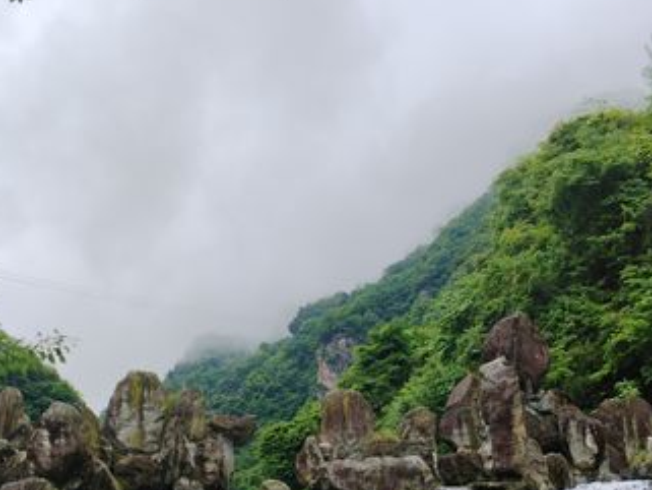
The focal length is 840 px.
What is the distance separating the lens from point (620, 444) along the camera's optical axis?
20.6 metres

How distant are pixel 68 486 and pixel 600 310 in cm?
1857

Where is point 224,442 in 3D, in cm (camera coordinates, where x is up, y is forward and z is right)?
(-511, 2128, -263)

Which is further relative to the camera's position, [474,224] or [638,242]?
[474,224]

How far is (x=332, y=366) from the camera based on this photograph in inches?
2230

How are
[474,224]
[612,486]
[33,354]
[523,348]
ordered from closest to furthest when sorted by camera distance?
1. [33,354]
2. [612,486]
3. [523,348]
4. [474,224]

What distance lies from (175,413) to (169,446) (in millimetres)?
914

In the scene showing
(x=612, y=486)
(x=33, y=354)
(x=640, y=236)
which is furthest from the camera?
(x=640, y=236)

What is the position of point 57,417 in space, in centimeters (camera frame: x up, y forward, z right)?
(-409, 1921, -636)

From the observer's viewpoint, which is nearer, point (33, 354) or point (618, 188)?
point (33, 354)

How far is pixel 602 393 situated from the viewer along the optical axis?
2743 cm

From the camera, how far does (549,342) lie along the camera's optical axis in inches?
1168

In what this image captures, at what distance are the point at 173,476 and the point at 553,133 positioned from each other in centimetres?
2721

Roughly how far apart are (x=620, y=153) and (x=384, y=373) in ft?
43.5

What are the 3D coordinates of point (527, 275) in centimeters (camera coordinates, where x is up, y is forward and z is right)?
(-124, 3291, 757)

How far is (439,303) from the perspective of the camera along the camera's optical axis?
4321 cm

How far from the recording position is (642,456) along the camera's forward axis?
732 inches

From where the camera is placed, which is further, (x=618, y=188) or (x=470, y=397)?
(x=618, y=188)

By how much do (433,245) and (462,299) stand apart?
3260 centimetres

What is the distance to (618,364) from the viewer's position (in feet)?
88.2

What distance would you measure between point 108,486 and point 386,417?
17.2m

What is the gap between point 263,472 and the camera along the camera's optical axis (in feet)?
112

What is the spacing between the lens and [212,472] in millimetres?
20267
